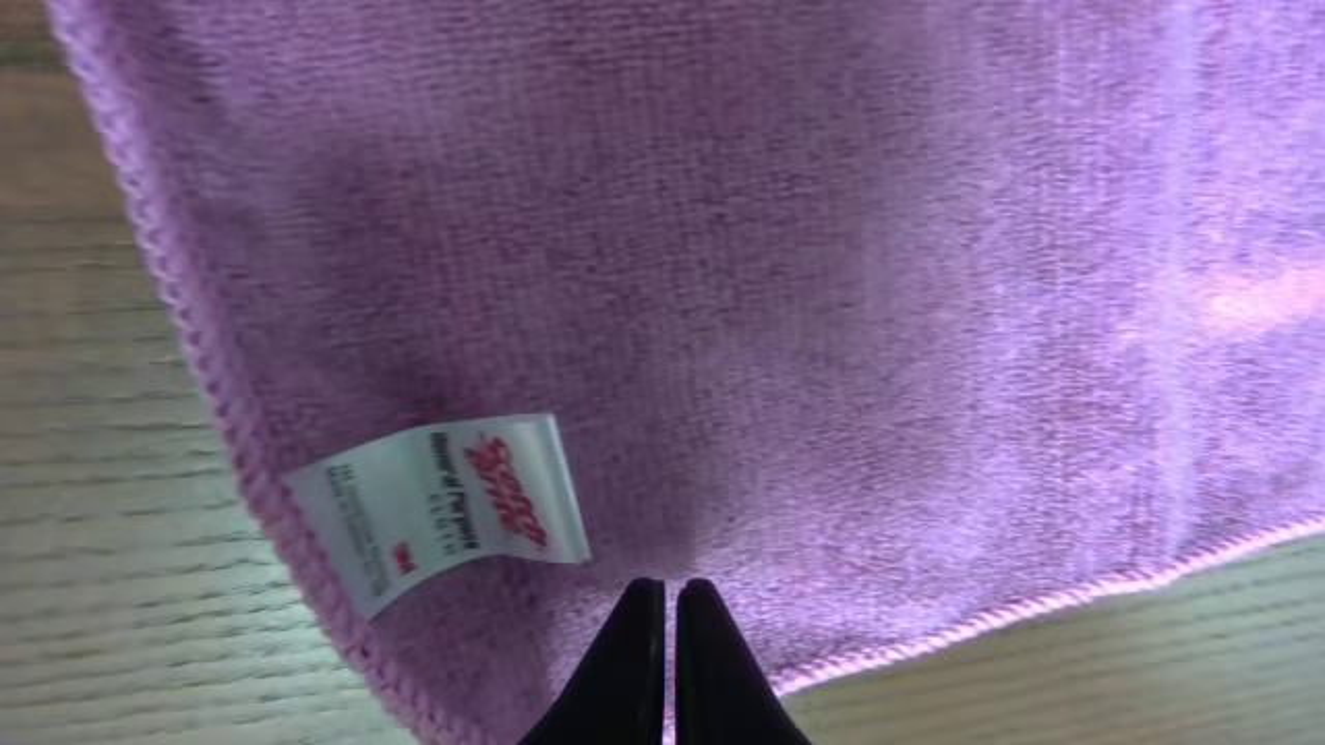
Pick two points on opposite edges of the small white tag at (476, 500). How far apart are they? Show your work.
Real span ≈ 3.5 cm
Edges: (321, 541), (567, 477)
Apparent span = √((567 - 321)² + (541 - 477)²) = 254 px
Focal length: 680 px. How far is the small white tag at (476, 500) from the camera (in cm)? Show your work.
Distance = focal length × real span / apparent span = 680 × 3.5 / 254 = 9.4 cm
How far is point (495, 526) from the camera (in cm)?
10.1
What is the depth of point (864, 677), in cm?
12.1
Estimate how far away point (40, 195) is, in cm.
7.8
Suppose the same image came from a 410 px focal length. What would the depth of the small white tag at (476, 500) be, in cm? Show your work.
Distance = focal length × real span / apparent span = 410 × 3.5 / 254 = 5.6 cm
